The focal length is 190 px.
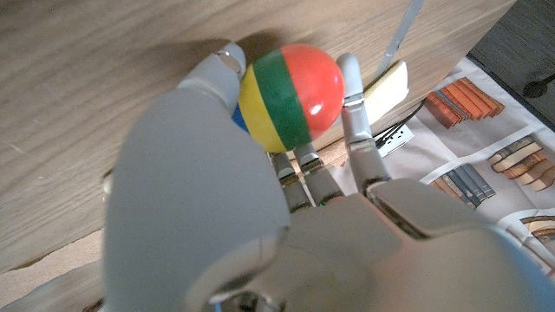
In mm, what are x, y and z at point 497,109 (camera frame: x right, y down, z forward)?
(573, -120, 494)

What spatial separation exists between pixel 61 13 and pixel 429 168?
65.4 centimetres

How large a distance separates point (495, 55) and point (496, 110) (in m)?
0.95

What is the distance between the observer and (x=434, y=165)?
1.650 ft

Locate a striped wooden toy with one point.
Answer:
(290, 91)

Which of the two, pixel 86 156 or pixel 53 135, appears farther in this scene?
pixel 86 156

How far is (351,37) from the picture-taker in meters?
0.16

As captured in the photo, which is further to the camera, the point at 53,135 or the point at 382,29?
the point at 382,29

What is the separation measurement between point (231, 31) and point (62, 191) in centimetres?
16.3

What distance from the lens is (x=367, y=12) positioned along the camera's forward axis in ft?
0.47

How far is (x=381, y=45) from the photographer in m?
0.19

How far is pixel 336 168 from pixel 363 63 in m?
0.36

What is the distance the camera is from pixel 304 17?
0.406ft

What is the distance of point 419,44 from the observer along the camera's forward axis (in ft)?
0.72

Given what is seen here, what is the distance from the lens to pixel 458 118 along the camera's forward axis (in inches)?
18.95

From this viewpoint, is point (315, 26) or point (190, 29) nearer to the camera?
point (190, 29)

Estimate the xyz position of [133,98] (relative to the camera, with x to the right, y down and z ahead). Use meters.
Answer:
(-0.082, -0.034, 0.113)

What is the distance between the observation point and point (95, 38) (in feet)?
0.28
